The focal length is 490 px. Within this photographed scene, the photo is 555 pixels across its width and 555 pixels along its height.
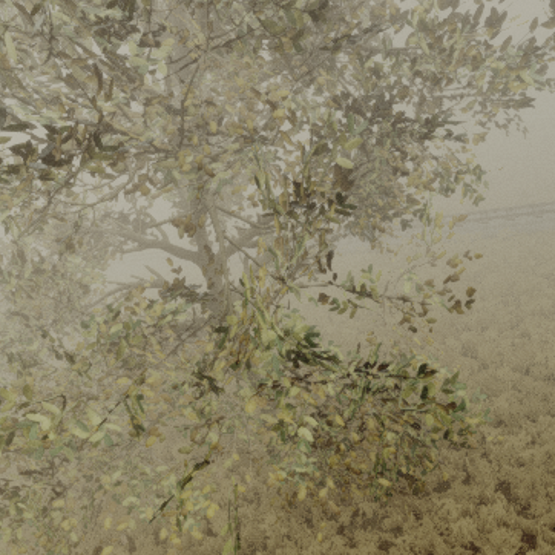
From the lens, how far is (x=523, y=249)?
22.8 meters

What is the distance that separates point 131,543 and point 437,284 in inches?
614

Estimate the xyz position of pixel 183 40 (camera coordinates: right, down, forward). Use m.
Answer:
(-0.85, -2.06, 4.69)

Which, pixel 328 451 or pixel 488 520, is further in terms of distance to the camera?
pixel 488 520

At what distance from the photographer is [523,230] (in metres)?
24.3

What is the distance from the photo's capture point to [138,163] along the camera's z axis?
6413mm

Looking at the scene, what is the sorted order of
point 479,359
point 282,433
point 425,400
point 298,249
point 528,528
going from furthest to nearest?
1. point 479,359
2. point 528,528
3. point 425,400
4. point 282,433
5. point 298,249

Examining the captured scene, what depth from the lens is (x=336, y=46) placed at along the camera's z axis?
5.53 metres

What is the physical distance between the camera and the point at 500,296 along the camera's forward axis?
18.4 m

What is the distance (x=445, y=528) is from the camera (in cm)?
861

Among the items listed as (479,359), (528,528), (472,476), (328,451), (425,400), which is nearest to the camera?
(425,400)

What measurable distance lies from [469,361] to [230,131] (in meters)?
11.6

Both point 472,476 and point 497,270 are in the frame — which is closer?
point 472,476

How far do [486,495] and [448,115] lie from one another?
723 centimetres

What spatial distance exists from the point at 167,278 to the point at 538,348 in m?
23.5

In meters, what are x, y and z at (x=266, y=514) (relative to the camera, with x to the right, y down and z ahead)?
(-0.24, 5.04, 9.78)

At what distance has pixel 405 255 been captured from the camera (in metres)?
24.9

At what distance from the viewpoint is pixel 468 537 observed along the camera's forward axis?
8.34 metres

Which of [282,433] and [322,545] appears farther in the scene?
[322,545]

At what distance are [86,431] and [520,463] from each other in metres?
9.50

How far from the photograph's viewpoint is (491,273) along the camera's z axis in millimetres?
20431

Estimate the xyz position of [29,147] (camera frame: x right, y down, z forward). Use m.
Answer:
(-2.05, -1.04, 4.19)

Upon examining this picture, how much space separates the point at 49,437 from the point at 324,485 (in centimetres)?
627
